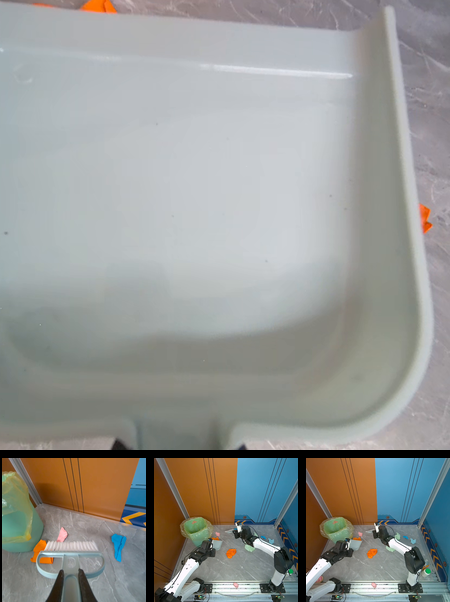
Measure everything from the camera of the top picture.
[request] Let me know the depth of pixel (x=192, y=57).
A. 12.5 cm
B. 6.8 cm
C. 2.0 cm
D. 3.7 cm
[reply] A
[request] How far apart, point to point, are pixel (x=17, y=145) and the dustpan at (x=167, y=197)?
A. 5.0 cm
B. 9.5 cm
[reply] A
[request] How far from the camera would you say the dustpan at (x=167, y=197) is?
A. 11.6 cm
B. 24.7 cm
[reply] A
